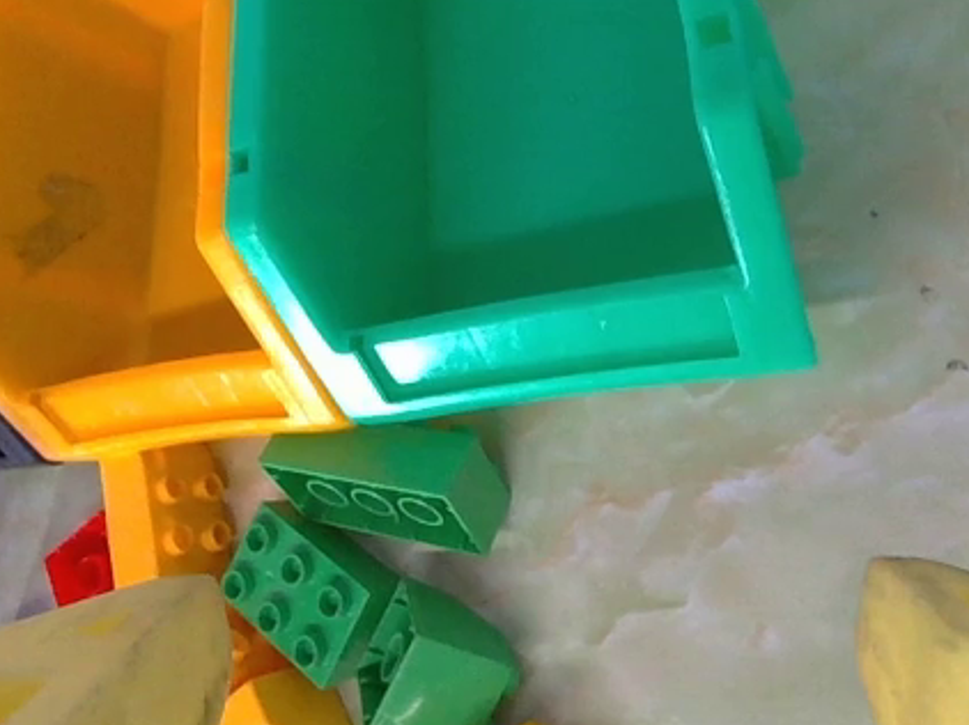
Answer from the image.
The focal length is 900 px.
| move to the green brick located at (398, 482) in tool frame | 3.5 cm to the left, then 7.7 cm down, then 11.6 cm forward |
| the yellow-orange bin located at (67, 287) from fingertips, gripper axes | 15.2 cm to the left, then 5.8 cm down, then 19.2 cm forward |
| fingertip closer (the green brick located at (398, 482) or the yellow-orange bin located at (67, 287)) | the green brick |
